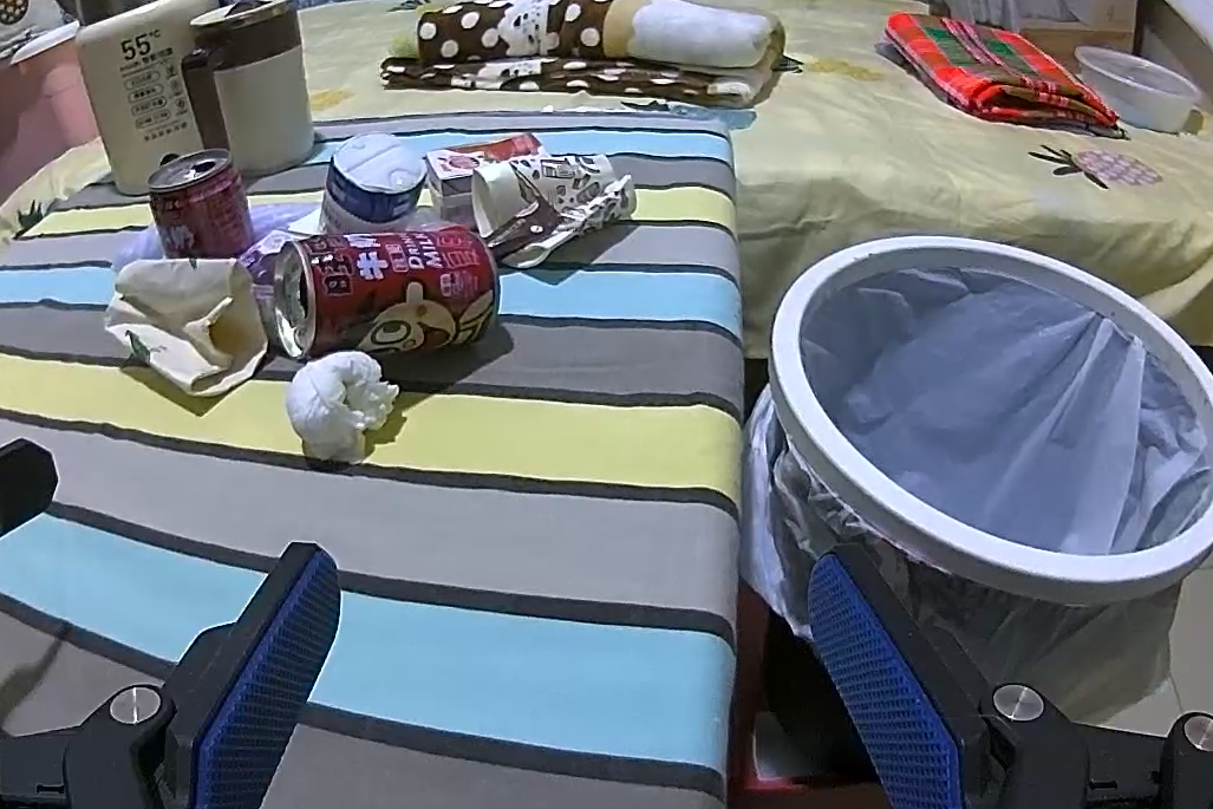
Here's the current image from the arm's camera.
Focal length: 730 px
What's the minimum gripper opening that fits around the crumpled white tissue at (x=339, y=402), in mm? about 39 mm
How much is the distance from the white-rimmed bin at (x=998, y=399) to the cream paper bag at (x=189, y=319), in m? about 0.447 m
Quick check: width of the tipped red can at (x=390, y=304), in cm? about 5.0 cm
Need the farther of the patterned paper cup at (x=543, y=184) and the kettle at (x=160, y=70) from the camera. the kettle
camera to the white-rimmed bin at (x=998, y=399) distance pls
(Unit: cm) about 37.9 cm
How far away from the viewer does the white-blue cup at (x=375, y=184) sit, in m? about 0.339 m
